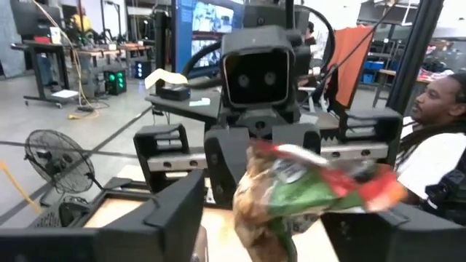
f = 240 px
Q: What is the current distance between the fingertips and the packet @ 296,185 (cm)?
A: 3.7 cm
